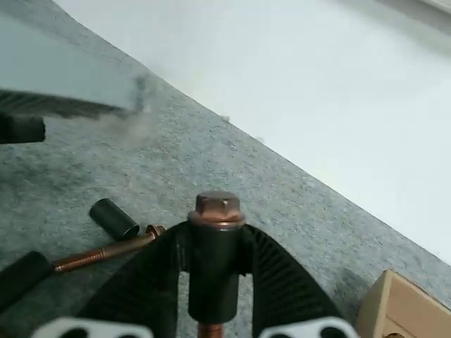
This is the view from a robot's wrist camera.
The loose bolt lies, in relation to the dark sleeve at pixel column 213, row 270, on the left side of it in the image.
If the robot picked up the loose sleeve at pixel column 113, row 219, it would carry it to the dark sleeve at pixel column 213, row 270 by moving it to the right in the frame.
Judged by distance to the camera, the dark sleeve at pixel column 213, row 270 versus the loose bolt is closer.
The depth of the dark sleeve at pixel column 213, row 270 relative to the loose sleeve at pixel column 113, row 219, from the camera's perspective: closer.
